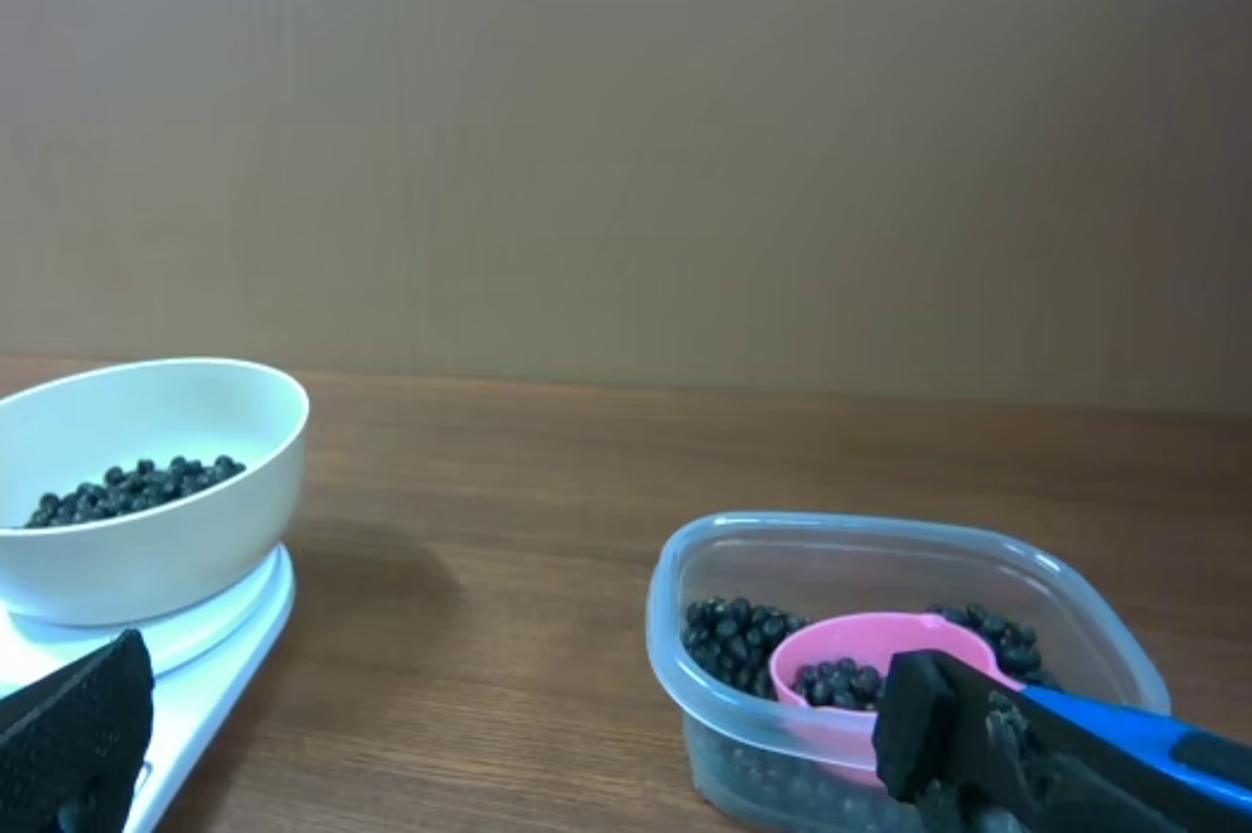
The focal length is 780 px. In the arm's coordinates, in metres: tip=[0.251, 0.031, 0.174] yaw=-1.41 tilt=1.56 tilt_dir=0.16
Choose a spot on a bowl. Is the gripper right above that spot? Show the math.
Bowl: pixel (113, 570)
Going straight down, the gripper lands: below the image
Offset right in the image ≈ -0.161 m
Offset up in the image ≈ 0.168 m
Image right, in the arm's axes = (cos(yaw), sin(yaw)) = (cos(-1.41), sin(-1.41)) = (0.160, -0.987)
Image up, in the arm's axes = (-sin(yaw), cos(yaw)) = (0.987, 0.160)
Move = offset right × image right + offset up × image up = -0.161 × (0.160, -0.987) + 0.168 × (0.987, 0.160) = (0.140, 0.186) m
Target = tip + move = (0.251, 0.031) + (0.140, 0.186) = (0.391, 0.217) m
Distance to move = √(0.140² + 0.186²) = 0.233 m
Lined up (within 0.02 m)? 0.233 ≥ 0.02, so no
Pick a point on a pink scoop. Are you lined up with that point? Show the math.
Pink scoop: pixel (867, 637)
Going straight down, the gripper lands: below the image
Offset right in the image ≈ 0.129 m
Offset up in the image ≈ 0.165 m
Image right, in the arm's axes = (cos(yaw), sin(yaw)) = (cos(-1.41), sin(-1.41)) = (0.160, -0.987)
Image up, in the arm's axes = (-sin(yaw), cos(yaw)) = (0.987, 0.160)
Move = offset right × image right + offset up × image up = 0.129 × (0.160, -0.987) + 0.165 × (0.987, 0.160) = (0.183, -0.101) m
Target = tip + move = (0.251, 0.031) + (0.183, -0.101) = (0.434, -0.070) m
Distance to move = √(0.183² + (-0.101)²) = 0.209 m
Lined up (within 0.02 m)? 0.209 ≥ 0.02, so no
